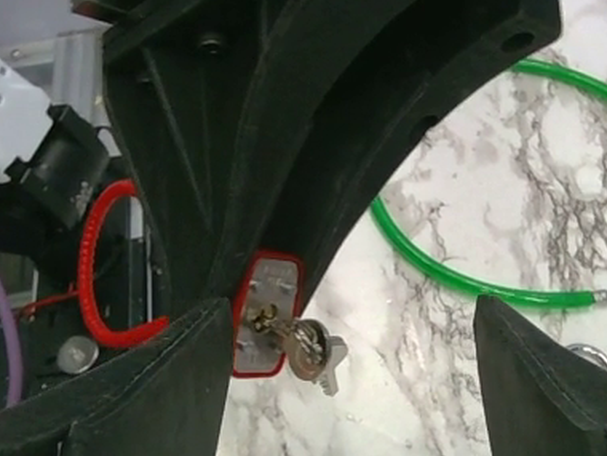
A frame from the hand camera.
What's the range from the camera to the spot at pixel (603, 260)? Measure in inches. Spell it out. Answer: Nineteen inches
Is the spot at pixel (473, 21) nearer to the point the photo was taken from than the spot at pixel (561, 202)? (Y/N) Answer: Y
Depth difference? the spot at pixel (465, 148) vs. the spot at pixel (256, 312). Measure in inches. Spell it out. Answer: Fifteen inches
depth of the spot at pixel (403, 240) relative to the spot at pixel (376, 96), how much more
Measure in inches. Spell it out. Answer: Thirteen inches
